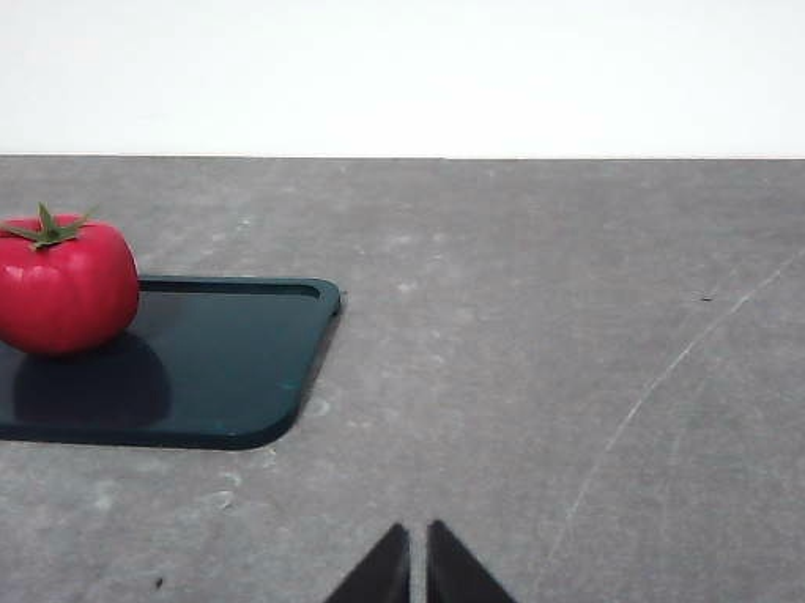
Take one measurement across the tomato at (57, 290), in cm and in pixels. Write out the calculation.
Physical size ≈ 7.7 cm
Edges: (25, 218), (84, 348)
Apparent size = √((84 − 25)² + (348 − 218)²) = 143 px
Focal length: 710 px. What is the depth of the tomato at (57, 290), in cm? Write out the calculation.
Distance from the camera = focal length × physical size / apparent size = 710 × 7.7 / 143 = 38.2 cm
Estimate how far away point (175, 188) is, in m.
0.625
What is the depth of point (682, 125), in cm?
64.9
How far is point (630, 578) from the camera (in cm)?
25.9
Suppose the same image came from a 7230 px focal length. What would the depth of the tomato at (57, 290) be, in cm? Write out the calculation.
Distance from the camera = focal length × physical size / apparent size = 7230 × 7.7 / 143 = 389.3 cm
